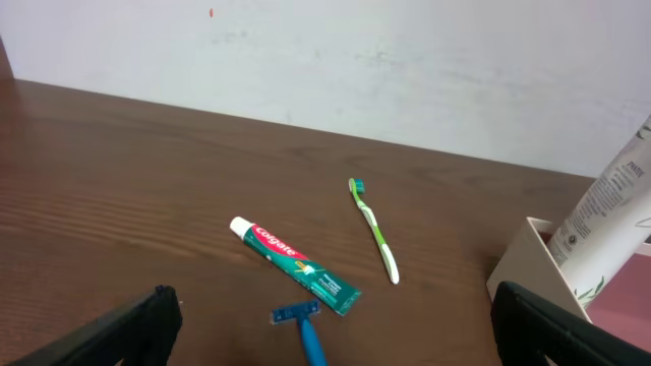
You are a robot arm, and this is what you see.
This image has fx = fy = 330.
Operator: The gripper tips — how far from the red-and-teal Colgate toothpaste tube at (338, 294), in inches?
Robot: 8.2
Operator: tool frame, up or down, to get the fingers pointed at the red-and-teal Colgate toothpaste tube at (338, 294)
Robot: down
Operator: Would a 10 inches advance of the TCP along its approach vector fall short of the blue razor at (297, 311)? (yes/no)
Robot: No.
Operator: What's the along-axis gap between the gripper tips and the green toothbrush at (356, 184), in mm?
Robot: 336
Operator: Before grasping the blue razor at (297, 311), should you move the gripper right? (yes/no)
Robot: No.
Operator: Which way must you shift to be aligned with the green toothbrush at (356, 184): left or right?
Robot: right
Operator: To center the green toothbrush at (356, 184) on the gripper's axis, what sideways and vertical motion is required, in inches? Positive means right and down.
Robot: (1.5, 5.1)
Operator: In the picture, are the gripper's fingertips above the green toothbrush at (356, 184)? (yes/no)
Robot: No.
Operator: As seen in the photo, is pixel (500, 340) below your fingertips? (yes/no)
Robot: Yes.
